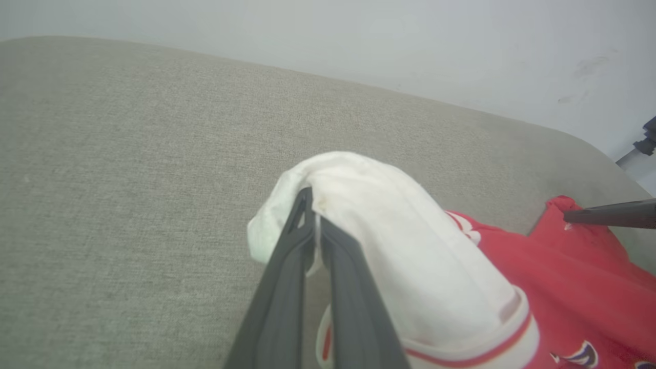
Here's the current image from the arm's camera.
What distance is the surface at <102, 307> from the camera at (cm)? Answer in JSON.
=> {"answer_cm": 12.7}
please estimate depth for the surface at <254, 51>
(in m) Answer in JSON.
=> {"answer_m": 0.510}
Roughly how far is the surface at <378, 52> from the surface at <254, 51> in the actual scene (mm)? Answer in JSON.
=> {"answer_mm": 258}
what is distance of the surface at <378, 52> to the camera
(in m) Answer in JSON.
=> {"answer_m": 0.527}
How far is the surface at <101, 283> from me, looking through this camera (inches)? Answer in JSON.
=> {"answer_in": 5.3}
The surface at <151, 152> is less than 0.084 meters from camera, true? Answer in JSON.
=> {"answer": false}
